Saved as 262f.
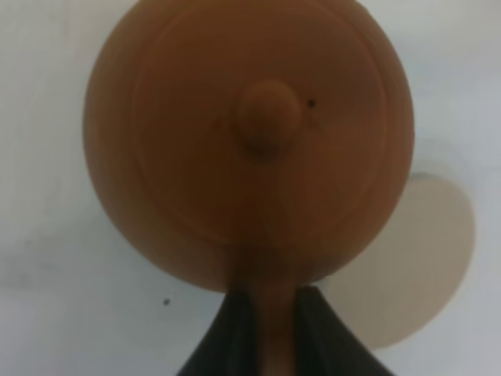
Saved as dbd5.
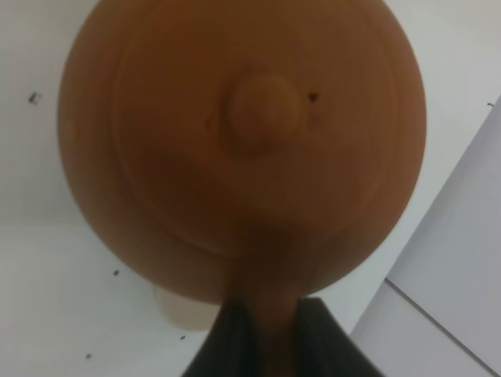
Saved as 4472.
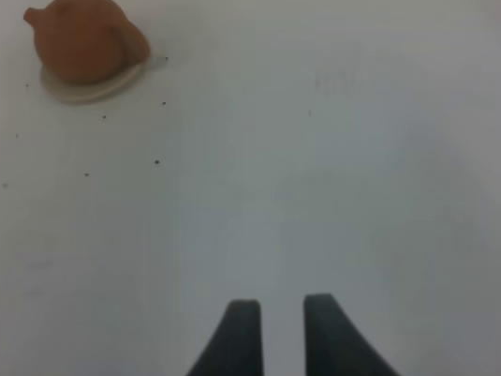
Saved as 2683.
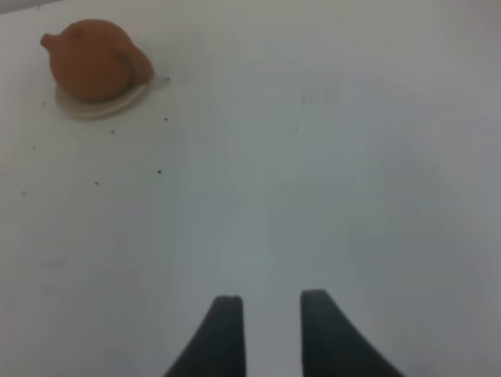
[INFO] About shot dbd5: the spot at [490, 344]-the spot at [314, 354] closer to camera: the spot at [314, 354]
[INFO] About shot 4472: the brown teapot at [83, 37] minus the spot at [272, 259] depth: 4.0 inches
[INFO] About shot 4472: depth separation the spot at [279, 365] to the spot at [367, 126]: 3.9 inches
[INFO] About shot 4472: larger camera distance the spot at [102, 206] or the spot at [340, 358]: the spot at [102, 206]
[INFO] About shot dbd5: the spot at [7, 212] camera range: 7.8 inches
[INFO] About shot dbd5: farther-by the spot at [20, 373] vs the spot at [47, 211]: 1.5 inches
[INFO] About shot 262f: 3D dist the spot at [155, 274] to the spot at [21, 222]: 2.3 inches
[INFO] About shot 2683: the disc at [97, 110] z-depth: 21.3 inches
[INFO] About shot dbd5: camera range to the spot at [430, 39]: 12.2 inches
